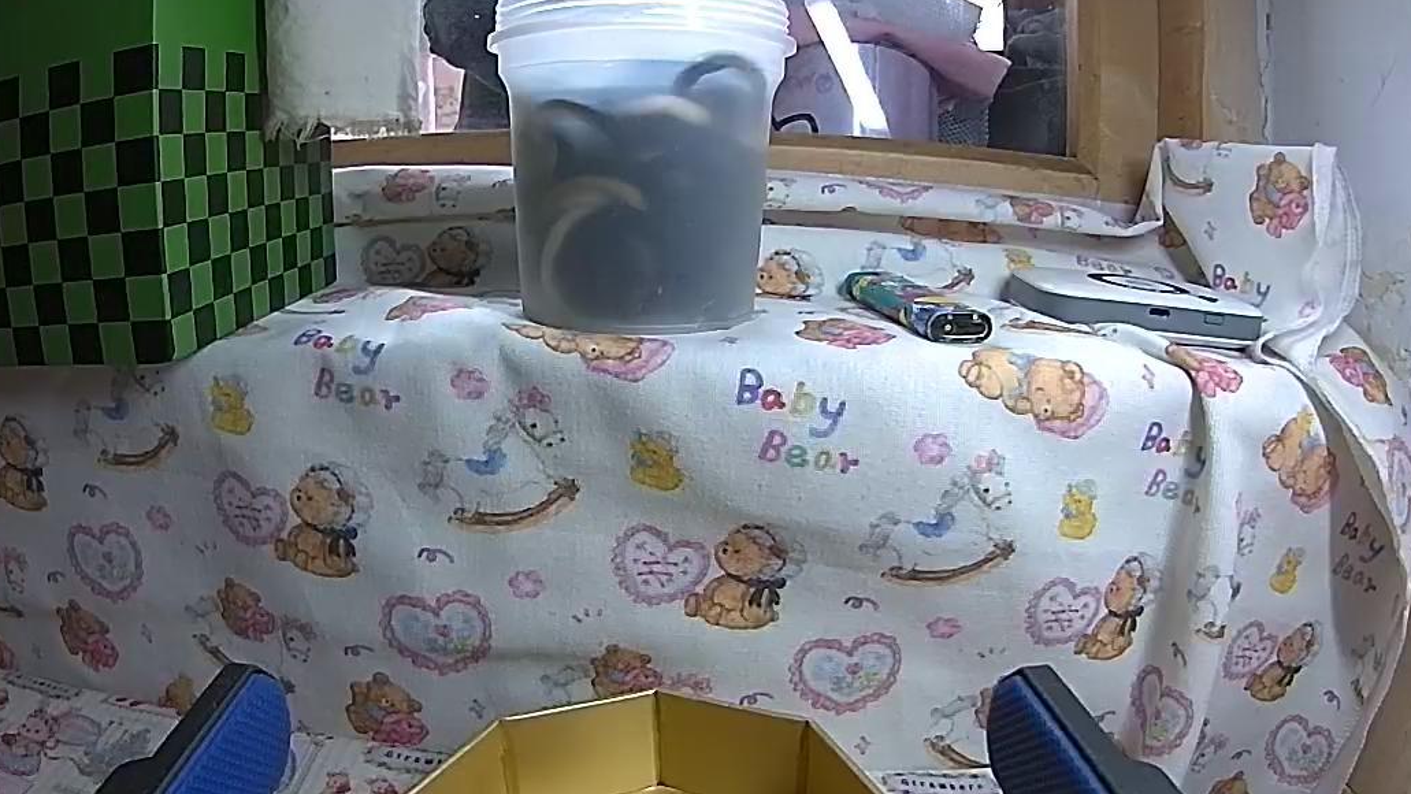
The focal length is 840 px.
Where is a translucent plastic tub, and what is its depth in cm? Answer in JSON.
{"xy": [637, 82], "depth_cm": 22.2}
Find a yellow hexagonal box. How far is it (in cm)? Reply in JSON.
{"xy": [743, 793], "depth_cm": 24.1}
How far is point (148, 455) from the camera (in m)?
0.25
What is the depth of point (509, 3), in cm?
22.6
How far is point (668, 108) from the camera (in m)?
0.23
